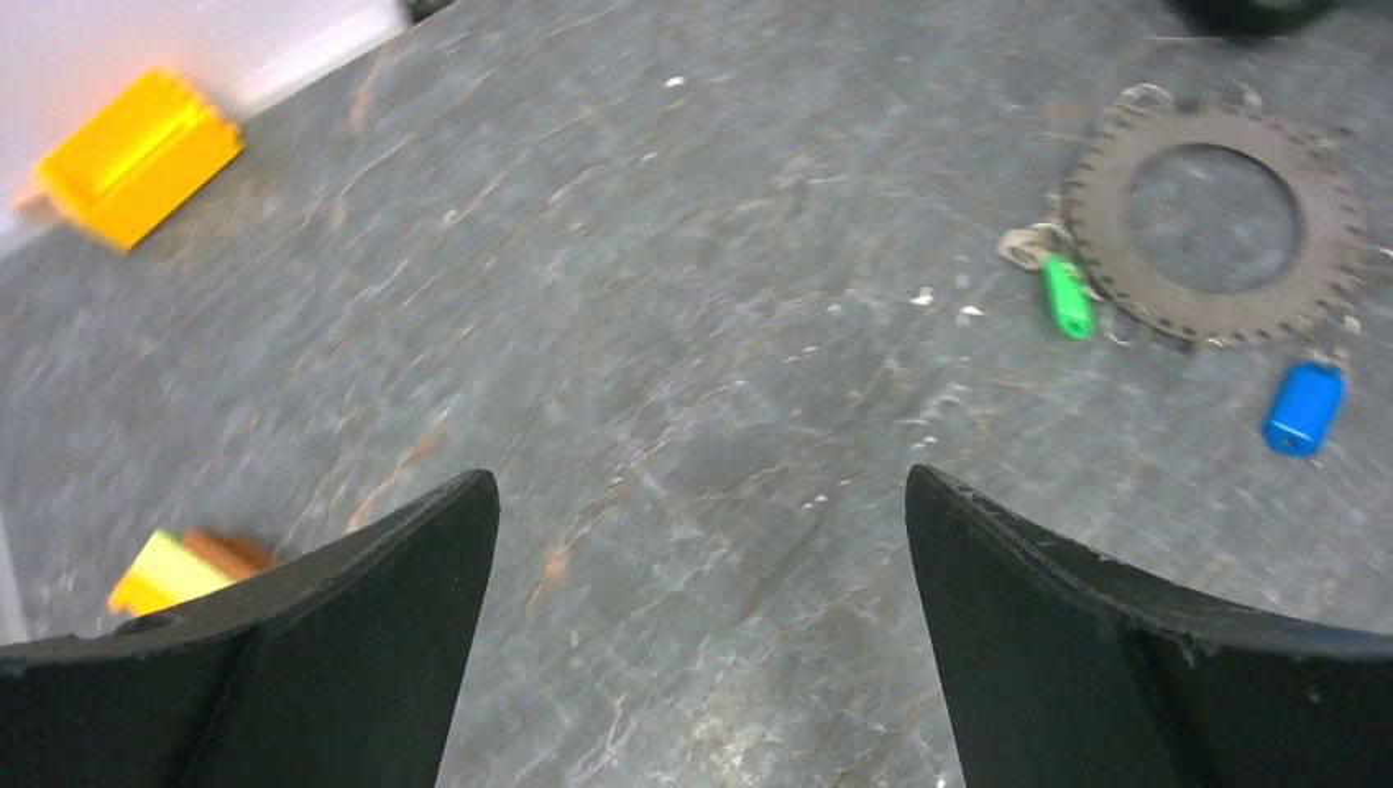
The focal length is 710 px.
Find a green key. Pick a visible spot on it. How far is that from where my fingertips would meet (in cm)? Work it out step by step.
Where the fingertips would meet: pixel (698, 485), depth ≈ 14.9 cm
Green key: pixel (1066, 291), depth ≈ 35.0 cm
Ahead = object depth - fingertip depth = 35.0 - 14.9 = 20.1 cm
Right of the fingertips ≈ 18.0 cm
Down from the fingertips ≈ -7.1 cm
Total distance = √(ahead² + right² + down²) = √(20.1² + 18.0² + (-7.1)²) = 27.9 cm
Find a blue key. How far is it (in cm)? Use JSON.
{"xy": [1313, 386], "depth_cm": 32.3}
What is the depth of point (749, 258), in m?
0.389
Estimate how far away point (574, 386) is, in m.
0.379
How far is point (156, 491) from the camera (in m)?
0.391
